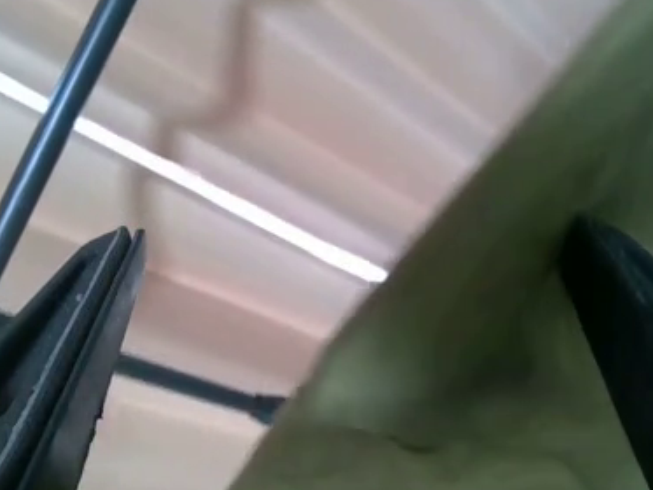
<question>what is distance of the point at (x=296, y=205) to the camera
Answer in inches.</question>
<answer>27.1 in</answer>
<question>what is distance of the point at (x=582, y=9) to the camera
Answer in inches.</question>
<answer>35.2 in</answer>
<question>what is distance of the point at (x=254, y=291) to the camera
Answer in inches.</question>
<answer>28.8 in</answer>
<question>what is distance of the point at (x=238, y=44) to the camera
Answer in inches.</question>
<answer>24.8 in</answer>
